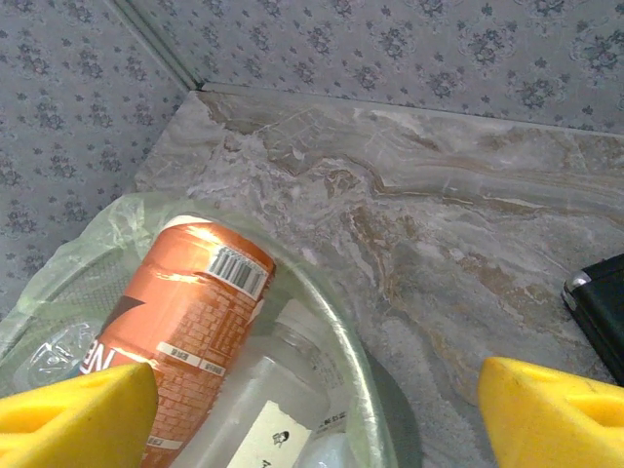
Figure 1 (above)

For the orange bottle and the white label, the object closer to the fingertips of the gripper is the orange bottle.
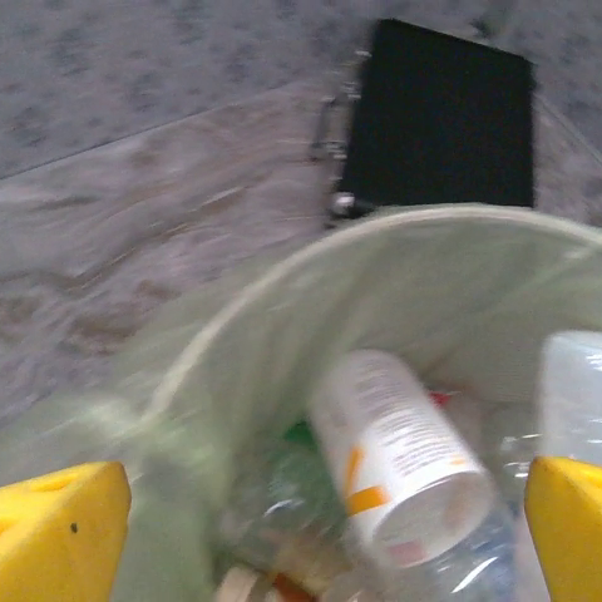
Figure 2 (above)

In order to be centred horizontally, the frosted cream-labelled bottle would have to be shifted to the left.
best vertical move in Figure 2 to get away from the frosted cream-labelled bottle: up
